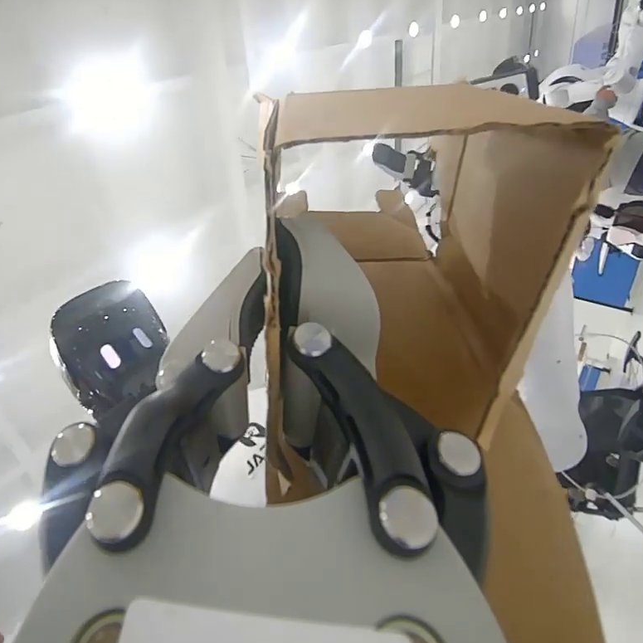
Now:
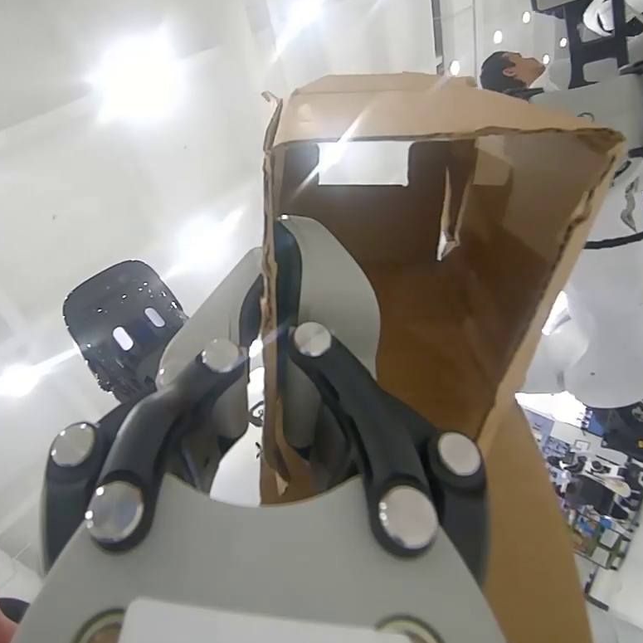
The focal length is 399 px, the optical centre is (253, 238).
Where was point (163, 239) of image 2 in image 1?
[113, 257]
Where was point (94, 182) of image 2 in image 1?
[51, 192]
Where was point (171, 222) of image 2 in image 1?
[126, 242]
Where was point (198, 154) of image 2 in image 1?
[161, 177]
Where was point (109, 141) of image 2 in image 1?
[71, 153]
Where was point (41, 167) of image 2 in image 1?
out of view
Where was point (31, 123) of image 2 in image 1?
out of view
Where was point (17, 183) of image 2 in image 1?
out of view
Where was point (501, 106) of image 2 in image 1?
on the gripper
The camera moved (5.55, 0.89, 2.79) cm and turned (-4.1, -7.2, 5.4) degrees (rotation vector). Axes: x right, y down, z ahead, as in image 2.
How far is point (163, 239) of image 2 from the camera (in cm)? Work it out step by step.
Same point in image 1: (113, 257)
Lens distortion: small
With the camera's turn undone = (113, 257) rotated by (4.1, 7.2, -5.4) degrees = (168, 239)
Disparity in x = 168 - 163 = 5 px, too small to triangulate
Estimated depth ≈ 370.5 cm
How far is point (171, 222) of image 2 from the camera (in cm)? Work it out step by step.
Same point in image 1: (126, 242)
Lens distortion: small
With the camera's turn undone = (126, 242) rotated by (4.1, 7.2, -5.4) degrees = (179, 223)
Disparity in x = 179 - 171 = 8 px, too small to triangulate
Estimated depth ≈ 371.8 cm
